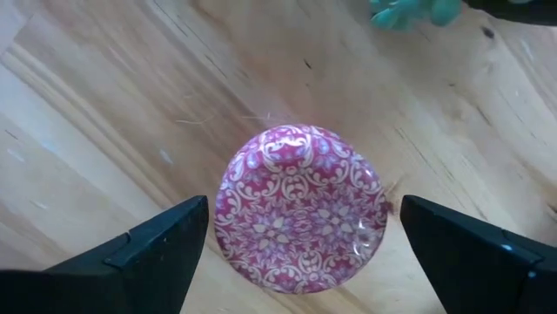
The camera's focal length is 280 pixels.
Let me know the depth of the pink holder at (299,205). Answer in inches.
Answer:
3.8 in from the camera.
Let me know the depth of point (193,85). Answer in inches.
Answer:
4.8 in from the camera.
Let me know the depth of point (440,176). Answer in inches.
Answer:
5.7 in from the camera.
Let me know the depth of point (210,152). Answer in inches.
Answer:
5.2 in from the camera.
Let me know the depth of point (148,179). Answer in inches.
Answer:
5.3 in from the camera.
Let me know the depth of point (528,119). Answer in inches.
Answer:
5.5 in from the camera.
